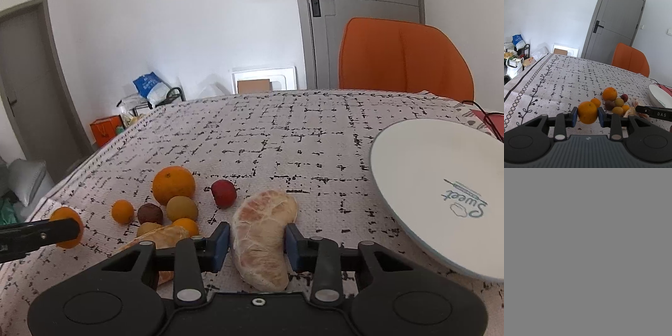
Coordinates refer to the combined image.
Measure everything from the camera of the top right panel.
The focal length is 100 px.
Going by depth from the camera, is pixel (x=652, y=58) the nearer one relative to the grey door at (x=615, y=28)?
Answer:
Yes
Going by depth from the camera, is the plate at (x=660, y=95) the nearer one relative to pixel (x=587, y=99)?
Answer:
No
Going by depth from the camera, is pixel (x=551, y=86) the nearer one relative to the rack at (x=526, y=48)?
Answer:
Yes
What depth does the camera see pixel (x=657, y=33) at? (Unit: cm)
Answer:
99.6
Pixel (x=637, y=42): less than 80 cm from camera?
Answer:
No
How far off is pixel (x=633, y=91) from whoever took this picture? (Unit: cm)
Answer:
35.4
